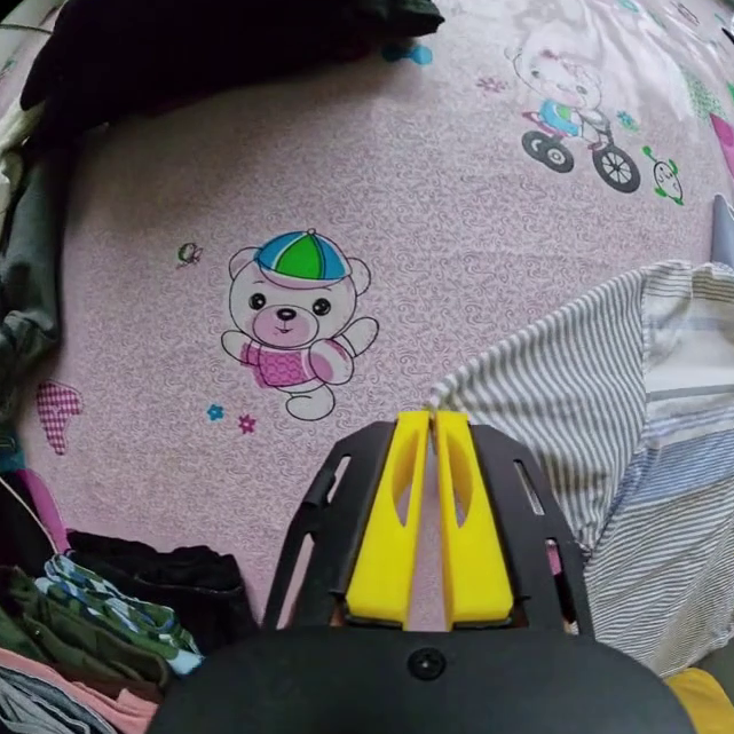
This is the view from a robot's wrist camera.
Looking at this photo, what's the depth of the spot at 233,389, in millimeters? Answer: 278
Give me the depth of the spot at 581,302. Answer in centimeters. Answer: 25.2
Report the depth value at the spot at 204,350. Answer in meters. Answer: 0.277
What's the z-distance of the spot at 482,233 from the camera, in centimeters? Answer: 26.2
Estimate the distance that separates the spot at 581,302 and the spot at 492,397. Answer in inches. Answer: 4.9
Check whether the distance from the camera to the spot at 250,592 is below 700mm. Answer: Yes.
